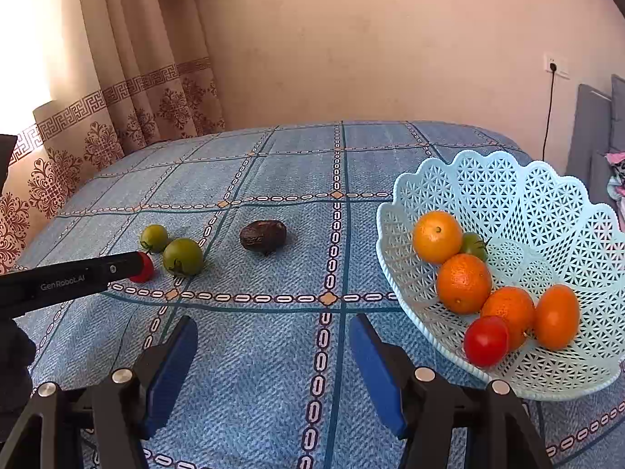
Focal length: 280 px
1. The dark wrinkled fruit at (x=264, y=236) less wide than 70 mm?
yes
2. what depth is the dark wrinkled fruit at (x=264, y=236) at
I need it in mm. Just the number.
222
